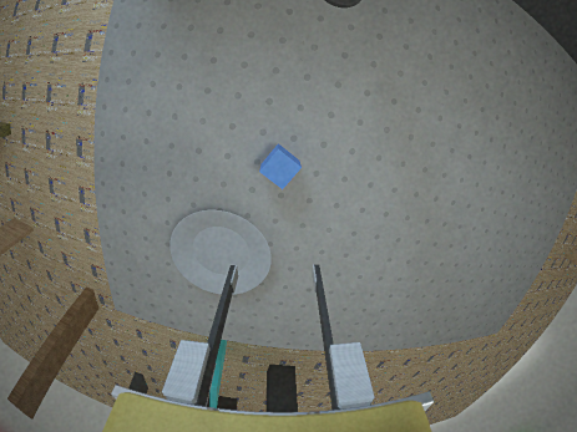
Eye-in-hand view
Sideways and up-down adjustment to point the claw at the spot at pixel column 247, row 147?
A: right 6.2 cm and down 2.3 cm
B: left 6.2 cm and down 2.3 cm
C: left 6.2 cm and up 2.3 cm
D: right 6.2 cm and up 2.3 cm
C
Which side of the fingers is the plate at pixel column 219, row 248 on, and how far over?
A: right 13.2 cm
B: left 13.2 cm
B
What's the left-right separation from the fingertips to the spot at pixel column 226, row 223?
A: left 11.1 cm
B: right 11.1 cm
A
